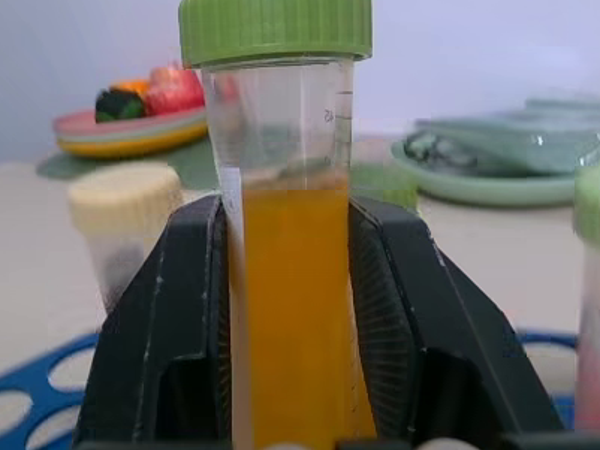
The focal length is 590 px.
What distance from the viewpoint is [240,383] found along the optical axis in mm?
99

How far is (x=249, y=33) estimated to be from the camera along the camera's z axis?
0.082 m

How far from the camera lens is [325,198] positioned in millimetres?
93

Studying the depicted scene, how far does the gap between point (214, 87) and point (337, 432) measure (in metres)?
0.063

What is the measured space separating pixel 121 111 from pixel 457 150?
39.4cm

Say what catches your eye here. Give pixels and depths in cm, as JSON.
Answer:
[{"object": "yellow test tube", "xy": [288, 289], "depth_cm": 9.5}]

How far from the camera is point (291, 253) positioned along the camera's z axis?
0.307 ft

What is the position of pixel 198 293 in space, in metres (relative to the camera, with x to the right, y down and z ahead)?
(-0.012, 0.008, 0.071)

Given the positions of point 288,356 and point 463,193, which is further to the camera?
point 463,193

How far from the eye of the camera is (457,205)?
44.6 centimetres

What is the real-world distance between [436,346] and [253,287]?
0.118 feet

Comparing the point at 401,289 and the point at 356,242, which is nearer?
the point at 401,289

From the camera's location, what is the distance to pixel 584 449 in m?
0.059

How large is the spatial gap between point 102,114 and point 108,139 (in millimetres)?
67

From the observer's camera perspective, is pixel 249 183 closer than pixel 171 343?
No

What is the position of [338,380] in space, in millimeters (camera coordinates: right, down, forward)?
(6, 27, 103)

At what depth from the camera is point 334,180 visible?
0.307ft

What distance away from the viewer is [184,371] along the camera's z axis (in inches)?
2.50
